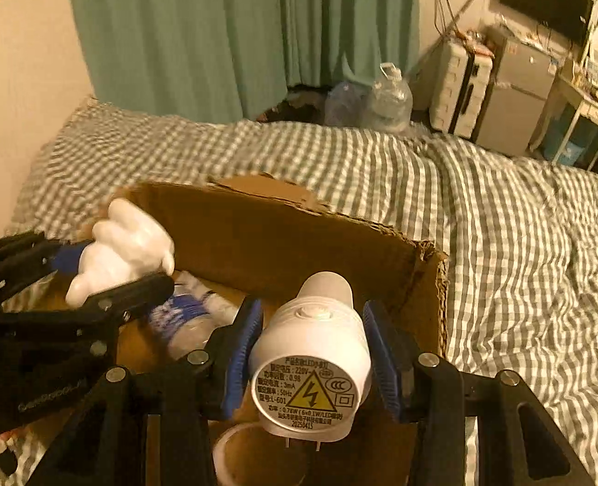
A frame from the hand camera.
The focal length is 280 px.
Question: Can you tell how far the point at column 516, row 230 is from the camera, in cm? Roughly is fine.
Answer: 30 centimeters.

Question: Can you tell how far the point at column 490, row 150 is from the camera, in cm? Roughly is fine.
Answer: 151 centimeters.

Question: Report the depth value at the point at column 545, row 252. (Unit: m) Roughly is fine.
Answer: 0.29 meters.

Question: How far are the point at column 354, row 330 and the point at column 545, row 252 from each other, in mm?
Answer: 377 millimeters.

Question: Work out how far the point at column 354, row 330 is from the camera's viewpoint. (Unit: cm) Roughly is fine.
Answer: 9 centimeters.

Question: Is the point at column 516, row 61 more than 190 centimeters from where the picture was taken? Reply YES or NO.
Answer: NO.

